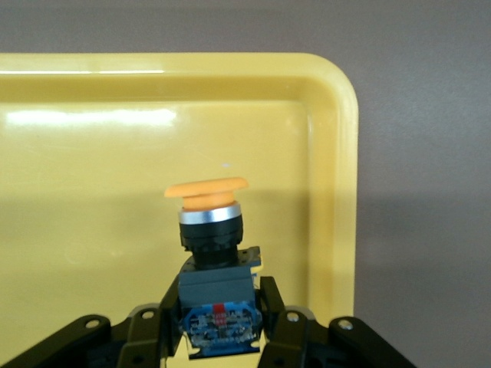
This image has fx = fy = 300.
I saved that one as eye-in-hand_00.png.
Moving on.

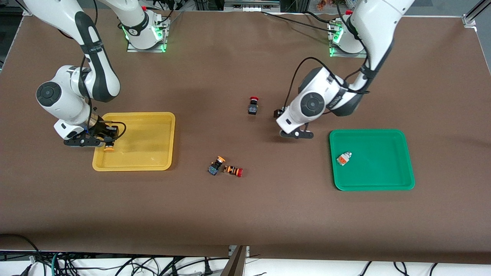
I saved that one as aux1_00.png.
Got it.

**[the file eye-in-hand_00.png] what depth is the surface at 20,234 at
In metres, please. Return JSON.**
{"result_m": 0.209}

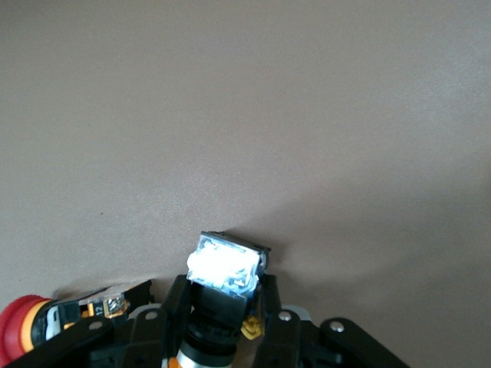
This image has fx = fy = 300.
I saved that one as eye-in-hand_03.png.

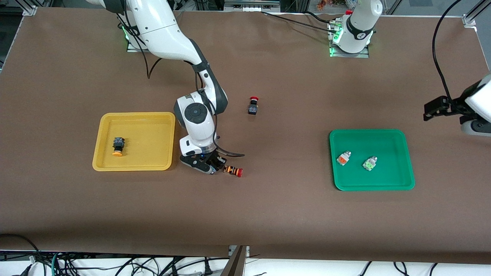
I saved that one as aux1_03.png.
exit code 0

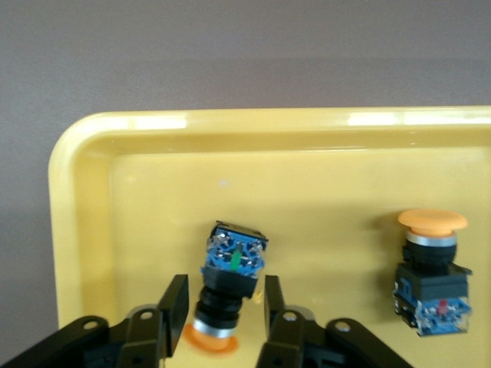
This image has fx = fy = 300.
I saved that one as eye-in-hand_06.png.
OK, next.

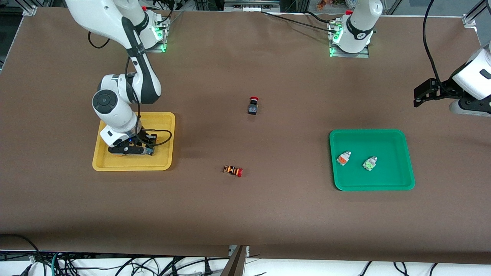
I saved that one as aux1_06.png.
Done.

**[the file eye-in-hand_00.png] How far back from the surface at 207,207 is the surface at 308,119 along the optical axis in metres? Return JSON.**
{"result_m": 0.074}

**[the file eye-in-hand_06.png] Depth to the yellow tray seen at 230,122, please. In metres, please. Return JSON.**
{"result_m": 0.175}

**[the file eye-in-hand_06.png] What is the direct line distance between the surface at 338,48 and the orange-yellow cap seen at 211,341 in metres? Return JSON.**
{"result_m": 0.211}

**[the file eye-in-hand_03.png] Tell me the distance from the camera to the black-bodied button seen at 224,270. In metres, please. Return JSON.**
{"result_m": 0.144}

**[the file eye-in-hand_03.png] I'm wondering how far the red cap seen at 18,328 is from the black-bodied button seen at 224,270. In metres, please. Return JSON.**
{"result_m": 0.110}

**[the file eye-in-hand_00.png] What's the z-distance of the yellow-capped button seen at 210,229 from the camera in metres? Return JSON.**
{"result_m": 0.130}

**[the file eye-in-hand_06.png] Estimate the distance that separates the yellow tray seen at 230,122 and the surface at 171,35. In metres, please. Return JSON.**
{"result_m": 0.081}

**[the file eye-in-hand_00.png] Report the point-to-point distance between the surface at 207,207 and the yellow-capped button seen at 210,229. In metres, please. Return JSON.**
{"result_m": 0.010}

